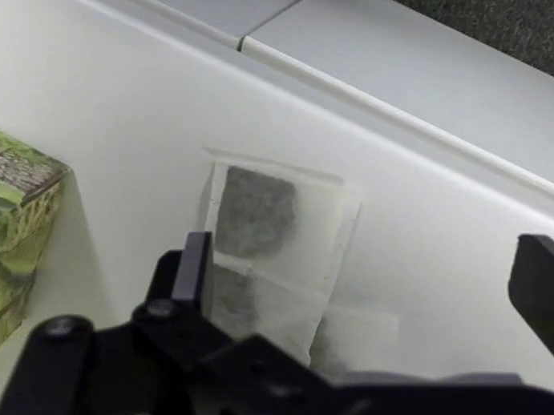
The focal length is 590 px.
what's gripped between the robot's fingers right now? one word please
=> nothing
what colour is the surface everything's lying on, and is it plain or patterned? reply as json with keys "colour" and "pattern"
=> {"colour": "white", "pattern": "plain"}
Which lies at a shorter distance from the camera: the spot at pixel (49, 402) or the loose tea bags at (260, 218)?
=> spot at pixel (49, 402)
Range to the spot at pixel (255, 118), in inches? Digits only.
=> 11.2
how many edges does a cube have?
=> twelve edges
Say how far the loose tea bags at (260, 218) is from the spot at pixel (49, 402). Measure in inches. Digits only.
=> 8.7
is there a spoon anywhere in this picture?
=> no, there's no spoon in view.
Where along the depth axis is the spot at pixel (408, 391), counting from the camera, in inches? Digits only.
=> 3.9
